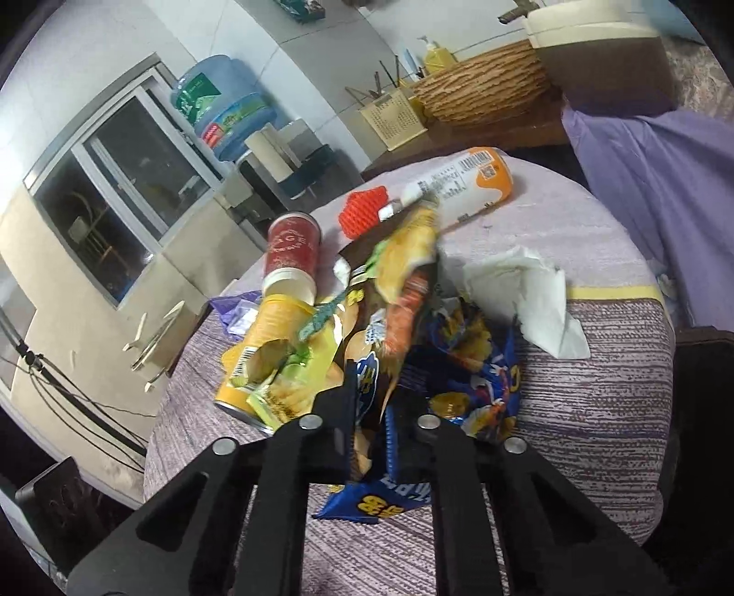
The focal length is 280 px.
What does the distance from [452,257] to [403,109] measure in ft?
2.106

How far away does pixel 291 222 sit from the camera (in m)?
0.395

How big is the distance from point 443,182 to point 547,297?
0.156 meters

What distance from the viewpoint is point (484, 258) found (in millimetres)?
224

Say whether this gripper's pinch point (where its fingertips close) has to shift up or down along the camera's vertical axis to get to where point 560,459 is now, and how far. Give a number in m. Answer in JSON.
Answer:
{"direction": "down", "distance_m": 0.043}

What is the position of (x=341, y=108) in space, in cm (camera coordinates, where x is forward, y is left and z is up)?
(69.0, 7.6, 54.8)

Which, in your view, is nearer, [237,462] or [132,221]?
[237,462]

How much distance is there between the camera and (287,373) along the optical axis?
18.2cm

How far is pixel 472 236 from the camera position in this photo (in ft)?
0.831

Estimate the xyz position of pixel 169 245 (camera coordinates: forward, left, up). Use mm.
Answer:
(878, 762, 198)

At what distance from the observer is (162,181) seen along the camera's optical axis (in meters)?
0.859

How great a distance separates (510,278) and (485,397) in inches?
3.26

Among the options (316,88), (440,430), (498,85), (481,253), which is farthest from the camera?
(316,88)

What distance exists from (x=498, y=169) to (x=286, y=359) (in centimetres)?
24.6

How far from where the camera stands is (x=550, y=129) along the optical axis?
0.321m

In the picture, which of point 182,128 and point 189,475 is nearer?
point 189,475

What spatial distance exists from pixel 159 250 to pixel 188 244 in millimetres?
128

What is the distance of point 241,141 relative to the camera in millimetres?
746

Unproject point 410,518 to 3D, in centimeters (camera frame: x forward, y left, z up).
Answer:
(11.7, -2.3, -12.1)

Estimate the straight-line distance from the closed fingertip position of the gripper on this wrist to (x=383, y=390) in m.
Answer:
0.029

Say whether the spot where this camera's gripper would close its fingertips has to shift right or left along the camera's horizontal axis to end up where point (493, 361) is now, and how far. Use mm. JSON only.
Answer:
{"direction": "right", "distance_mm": 60}

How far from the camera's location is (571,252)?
0.171 meters

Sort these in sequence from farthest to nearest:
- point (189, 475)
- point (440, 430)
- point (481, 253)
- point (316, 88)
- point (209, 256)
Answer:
1. point (209, 256)
2. point (316, 88)
3. point (481, 253)
4. point (440, 430)
5. point (189, 475)

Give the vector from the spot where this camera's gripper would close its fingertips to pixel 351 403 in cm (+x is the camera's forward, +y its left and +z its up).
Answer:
(-3.8, 0.7, 0.0)

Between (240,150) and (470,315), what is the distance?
929mm

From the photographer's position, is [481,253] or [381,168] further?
[381,168]

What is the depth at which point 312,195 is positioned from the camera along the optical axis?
799 mm
